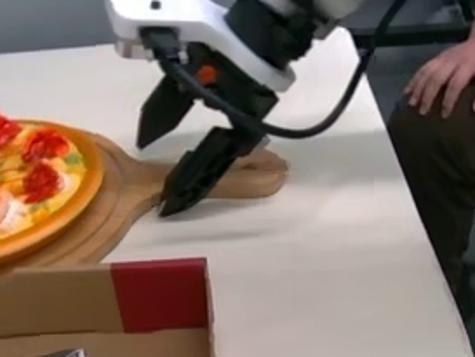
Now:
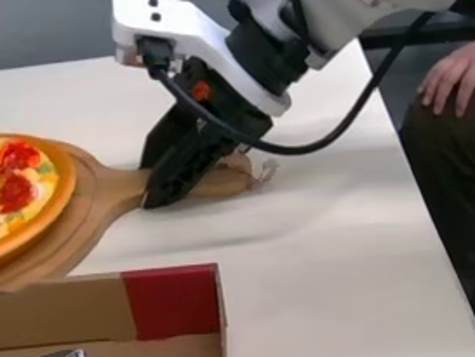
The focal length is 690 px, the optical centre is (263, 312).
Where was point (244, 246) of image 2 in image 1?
[240, 241]
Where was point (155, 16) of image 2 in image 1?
[154, 4]
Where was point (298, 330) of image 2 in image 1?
[286, 326]
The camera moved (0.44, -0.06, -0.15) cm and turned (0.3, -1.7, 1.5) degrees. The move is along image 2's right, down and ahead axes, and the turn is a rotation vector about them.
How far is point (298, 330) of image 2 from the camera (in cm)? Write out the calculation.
Match in image 1: (286, 326)
Lens distortion: small
Without the rotation = (286, 326) rotated by (-0.3, 1.7, -1.5) degrees = (307, 329)
Disparity in x = 307 − 298 = 9 px, too small to triangulate
Depth ≈ 36.9 cm
